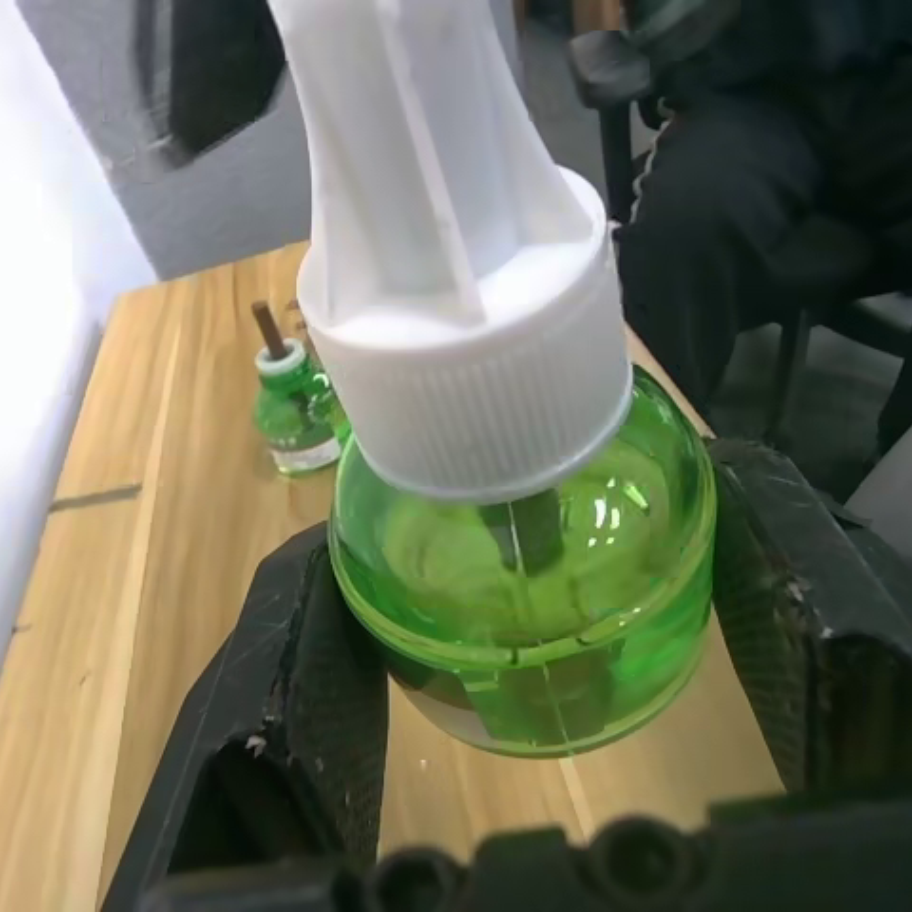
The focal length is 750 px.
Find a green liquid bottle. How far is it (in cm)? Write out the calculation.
Position in the image: (570, 645)
Edges: (364, 623), (714, 533)
Size in the image = sqrt((714 - 364)**2 + (623 - 533)**2) = 361 px
Actual size ~ 3.7 cm
Depth = focal length * actual size / size in the image = 750 * 3.7 / 361 = 7.7 cm
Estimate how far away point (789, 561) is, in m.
0.07
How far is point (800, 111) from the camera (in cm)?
84.5
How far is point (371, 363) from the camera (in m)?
0.06
